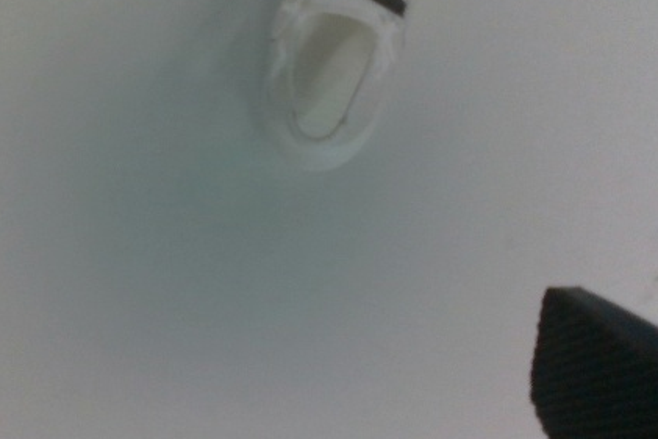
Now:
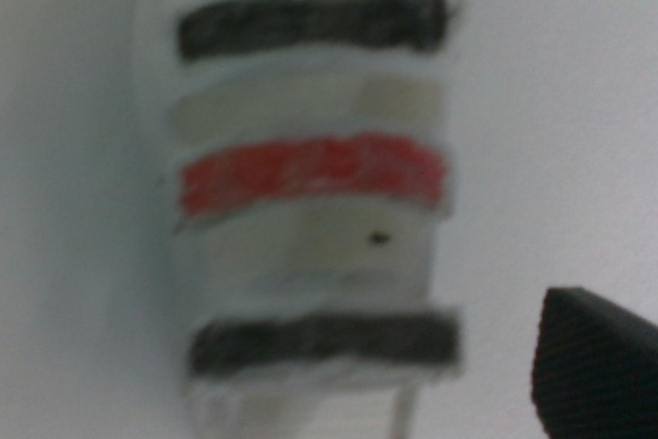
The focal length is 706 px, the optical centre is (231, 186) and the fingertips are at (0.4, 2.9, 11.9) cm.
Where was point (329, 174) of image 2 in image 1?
out of view
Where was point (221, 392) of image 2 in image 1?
[295, 9]
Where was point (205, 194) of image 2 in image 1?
out of view
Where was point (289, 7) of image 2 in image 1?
out of view
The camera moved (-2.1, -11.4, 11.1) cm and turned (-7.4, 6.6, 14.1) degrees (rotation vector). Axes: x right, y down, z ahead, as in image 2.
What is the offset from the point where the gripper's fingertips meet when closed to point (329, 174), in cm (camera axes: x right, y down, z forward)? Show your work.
Match in image 1: out of view, so can't triangulate
Depth ~ 10.2 cm
Right of the camera = (x - centre x) * depth / focal length = (329 - 231) * 10.2 / 706 = 1.4 cm
Down from the camera = (y - centre y) * depth / focal length = (174 - 186) * 10.2 / 706 = -0.2 cm
From the fingertips = (right, down, depth) - fingertips = (1.4, -0.2, 10.2) - (0.4, 2.9, 11.9) = (1.0, -3.1, -1.7) cm
Between the fingers? no
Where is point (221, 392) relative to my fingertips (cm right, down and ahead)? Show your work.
Match in image 1: (295, 9)
Lens distortion: small
Without the rotation = (295, 9) rotated by (7.4, -6.6, -14.1) degrees = (157, -92)
Shift in y = -92 - 392 = -484 px
Pixels from centre = -92 - 186 = -278 px
Depth = (focal length * move down - pixels from centre * move ahead) / shift = (706 * (-11.4) - (-278) * 11.1) / (-484) = (-8048.4 - (-3085.8)) / (-484) = -4962.6 / (-484) = 10.3 cm
Right of the camera = (x - centre x) * depth / focal length = (221 - 231) * 10.3 / 706 = -0.1 cm
Down from the camera = (y - centre y) * depth / focal length = (392 - 186) * 10.3 / 706 = 3.0 cm
From the fingertips = (right, down, depth) - fingertips = (-0.1, 3.0, 10.3) - (0.4, 2.9, 11.9) = (-0.5, 0.1, -1.6) cm
Between the fingers? yes
